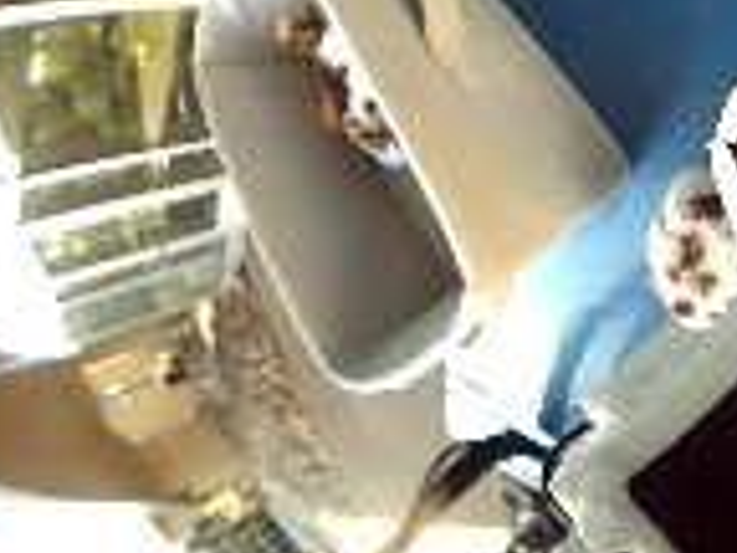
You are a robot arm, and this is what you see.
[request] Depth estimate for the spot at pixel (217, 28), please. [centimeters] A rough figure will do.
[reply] 33 cm
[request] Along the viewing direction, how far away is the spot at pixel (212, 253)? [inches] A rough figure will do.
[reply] 154 in
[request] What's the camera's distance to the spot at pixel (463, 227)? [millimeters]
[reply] 136 mm
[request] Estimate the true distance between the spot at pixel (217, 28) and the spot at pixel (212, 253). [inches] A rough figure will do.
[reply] 151 in
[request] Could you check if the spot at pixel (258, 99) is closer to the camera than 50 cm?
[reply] yes
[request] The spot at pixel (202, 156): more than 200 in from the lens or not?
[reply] no
